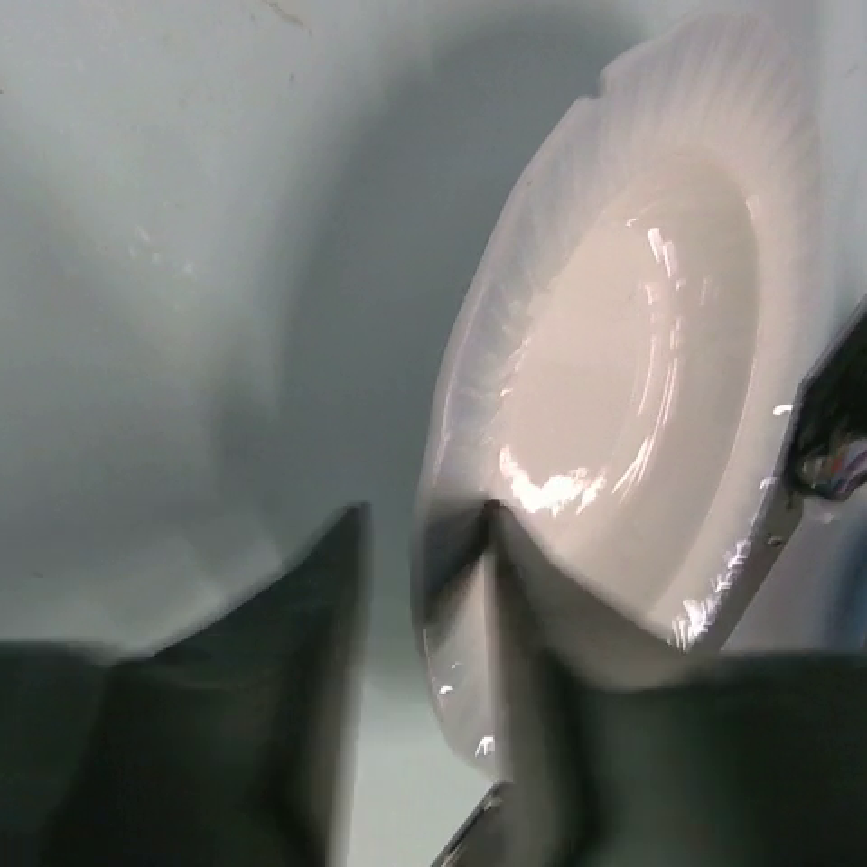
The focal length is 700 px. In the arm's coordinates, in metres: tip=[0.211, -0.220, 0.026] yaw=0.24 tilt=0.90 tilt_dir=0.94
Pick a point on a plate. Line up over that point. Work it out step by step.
Plate: pixel (640, 329)
Spot straight below the gripper: (427, 511)
Offset right in the image: about 0.105 m
Offset up in the image: about 0.022 m
Image right, in the arm's axes = (cos(yaw), sin(yaw)) = (cos(0.24), sin(0.24)) = (0.971, 0.238)
Image up, in the arm's axes = (-sin(yaw), cos(yaw)) = (-0.238, 0.971)
Move = offset right * image right + offset up * image up = 0.105 * (0.971, 0.238) + 0.022 * (-0.238, 0.971) = (0.097, 0.046) m
New position = tip + move = (0.211, -0.220) + (0.097, 0.046) = (0.308, -0.174) m
Length of the move = sqrt(0.097^2 + 0.046^2) = 0.107 m
Lined up before moving (within 0.02 m)? 0.107 >= 0.02, so no
